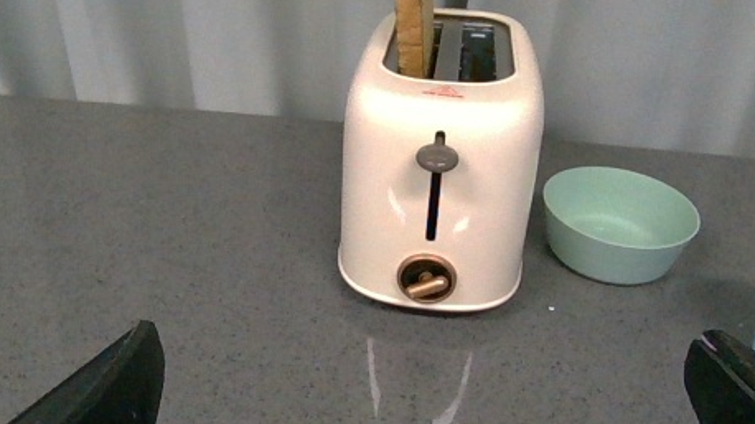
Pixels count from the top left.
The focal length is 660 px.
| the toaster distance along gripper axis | 261mm |
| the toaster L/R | right |
